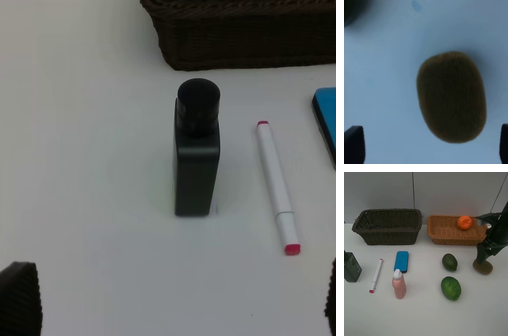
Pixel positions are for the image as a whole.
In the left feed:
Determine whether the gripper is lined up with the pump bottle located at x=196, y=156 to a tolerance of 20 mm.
no
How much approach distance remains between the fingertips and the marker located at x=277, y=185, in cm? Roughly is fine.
approx. 28 cm
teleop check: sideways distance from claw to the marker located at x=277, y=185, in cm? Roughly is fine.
right 10 cm
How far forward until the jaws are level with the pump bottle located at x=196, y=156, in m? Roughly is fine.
approx. 0.21 m
